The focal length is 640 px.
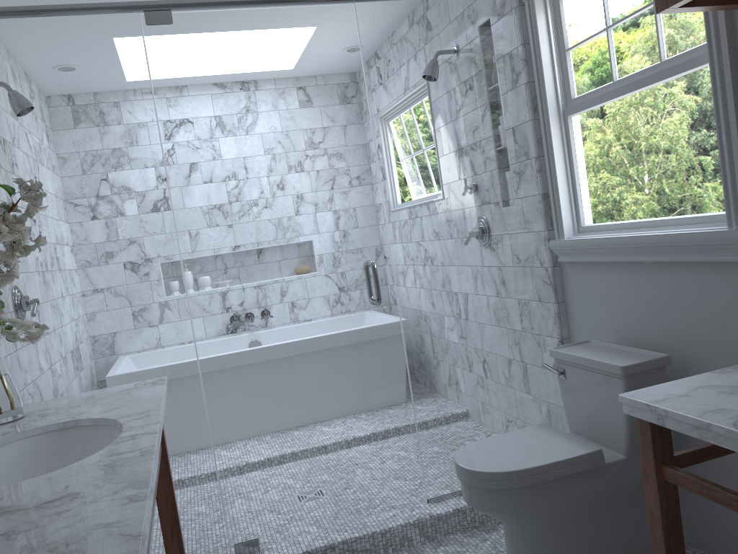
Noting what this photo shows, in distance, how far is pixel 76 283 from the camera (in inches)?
246

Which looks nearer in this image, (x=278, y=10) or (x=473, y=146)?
(x=473, y=146)

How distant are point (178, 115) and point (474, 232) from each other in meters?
3.62

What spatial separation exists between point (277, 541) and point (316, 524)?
268 mm

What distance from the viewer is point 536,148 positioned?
9.14 ft

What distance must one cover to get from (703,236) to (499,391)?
3671 millimetres

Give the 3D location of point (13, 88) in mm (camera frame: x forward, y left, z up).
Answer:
(6214, 3458, 1832)

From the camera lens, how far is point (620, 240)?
91.7 inches

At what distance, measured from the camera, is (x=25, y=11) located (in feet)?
7.33

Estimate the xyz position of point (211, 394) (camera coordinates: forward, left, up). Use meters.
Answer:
(5.41, 1.33, -0.99)

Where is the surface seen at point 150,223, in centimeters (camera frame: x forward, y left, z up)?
(660, 225, 55)

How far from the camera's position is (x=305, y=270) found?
663 cm

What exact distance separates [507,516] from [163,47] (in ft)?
22.0

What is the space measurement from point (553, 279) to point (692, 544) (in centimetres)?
114

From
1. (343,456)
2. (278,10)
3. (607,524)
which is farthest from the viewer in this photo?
(278,10)

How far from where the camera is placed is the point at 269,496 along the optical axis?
4.55 metres

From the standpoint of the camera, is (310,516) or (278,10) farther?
(278,10)

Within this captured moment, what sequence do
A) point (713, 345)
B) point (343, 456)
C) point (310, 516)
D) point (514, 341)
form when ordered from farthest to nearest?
point (514, 341)
point (343, 456)
point (310, 516)
point (713, 345)

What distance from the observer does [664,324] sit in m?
2.25

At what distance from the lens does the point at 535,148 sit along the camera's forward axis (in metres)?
2.78

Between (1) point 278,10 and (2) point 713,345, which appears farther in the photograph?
(1) point 278,10

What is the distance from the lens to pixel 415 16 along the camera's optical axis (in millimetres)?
7040

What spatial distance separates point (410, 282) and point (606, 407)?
169 inches
